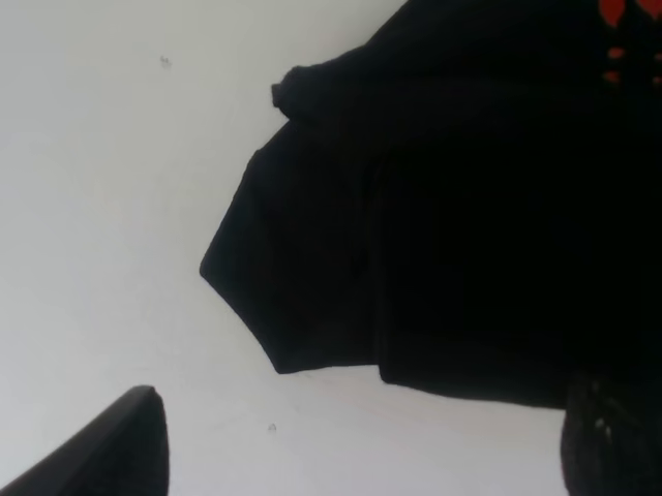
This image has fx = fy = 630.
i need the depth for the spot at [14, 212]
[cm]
18.8 cm

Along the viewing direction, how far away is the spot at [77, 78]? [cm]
19.1 cm

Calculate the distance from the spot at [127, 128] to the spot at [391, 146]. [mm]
81 mm

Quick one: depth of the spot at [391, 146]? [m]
0.179 m

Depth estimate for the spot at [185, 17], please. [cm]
19.6 cm

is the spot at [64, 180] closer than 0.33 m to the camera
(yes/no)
yes

